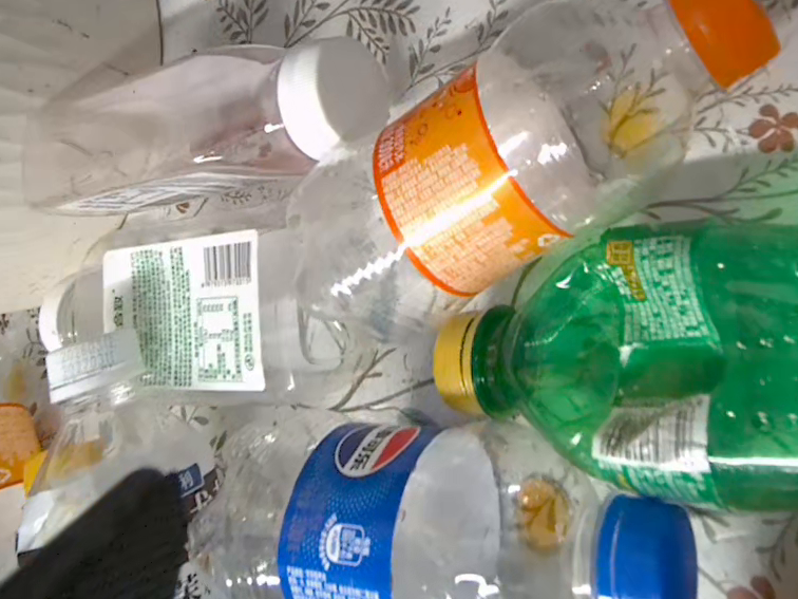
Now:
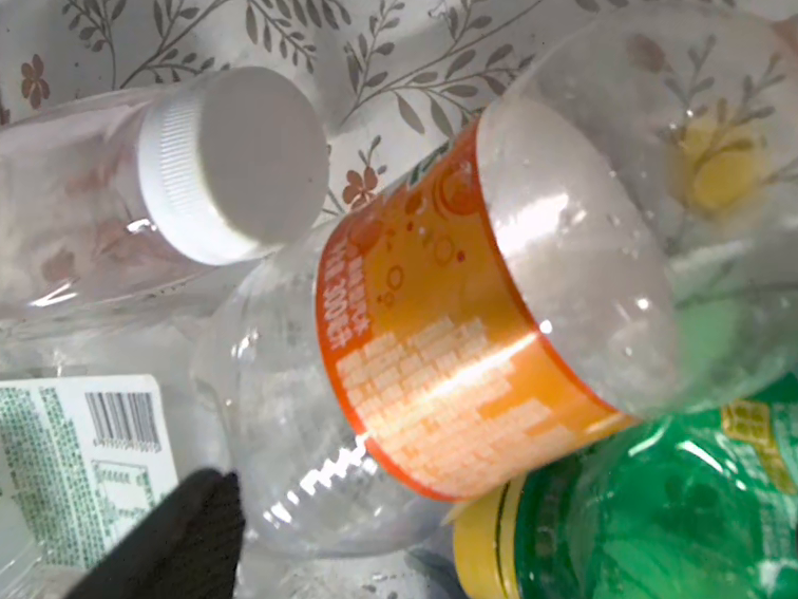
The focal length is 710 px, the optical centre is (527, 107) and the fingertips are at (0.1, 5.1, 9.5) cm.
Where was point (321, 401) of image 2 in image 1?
[369, 222]
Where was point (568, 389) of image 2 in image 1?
[526, 212]
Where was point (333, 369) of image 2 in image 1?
[379, 185]
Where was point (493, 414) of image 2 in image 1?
[478, 228]
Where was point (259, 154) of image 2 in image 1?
[351, 87]
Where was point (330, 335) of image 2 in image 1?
[380, 165]
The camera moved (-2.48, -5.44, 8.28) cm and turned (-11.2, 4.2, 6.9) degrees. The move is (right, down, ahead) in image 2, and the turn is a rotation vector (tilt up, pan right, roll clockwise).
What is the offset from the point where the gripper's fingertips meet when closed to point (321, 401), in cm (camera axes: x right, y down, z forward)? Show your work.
Match in image 1: (369, 222)
Lens distortion: small
With the camera's turn undone = (369, 222) rotated by (11.2, -4.2, -6.9) degrees = (323, 105)
Parallax in y = 105 - 401 = -296 px
Pixels from centre = 105 - 107 = -2 px
Depth = (focal length · move down - pixels from centre · move ahead) / parallax = (710 · (-5.44) - (-2) · 8.28) / (-296) = (-3862.4 - (-16.56)) / (-296) = -3845.84 / (-296) = 13.0 cm
Right of the camera ≈ -3.8 cm
Down from the camera ≈ 5.0 cm
From the fingertips = (right, down, depth) - fingertips = (-3.8, 5.0, 13.0) - (0.1, 5.1, 9.5) = (-3.9, -0.1, 3.5) cm
If I closed now, would that point be between the fingertips? no
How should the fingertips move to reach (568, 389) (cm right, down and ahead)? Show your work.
Match in image 1: (526, 212)
Lens distortion: small
With the camera's turn undone = (526, 212) rotated by (11.2, -4.2, -6.9) degrees = (478, 75)
Parallax in y = 75 - 389 = -314 px
Pixels from centre = 75 - 107 = -32 px
Depth = (focal length · move down - pixels from centre · move ahead) / parallax = (710 · (-5.44) - (-32) · 8.28) / (-314) = (-3862.4 - (-264.96)) / (-314) = -3597.44 / (-314) = 11.5 cm
Right of the camera ≈ 0.7 cm
Down from the camera ≈ 4.3 cm
From the fingertips = (right, down, depth) - fingertips = (0.7, 4.3, 11.5) - (0.1, 5.1, 9.5) = (0.6, -0.8, 2.0) cm
If I closed now, would that point be between the fingertips? no
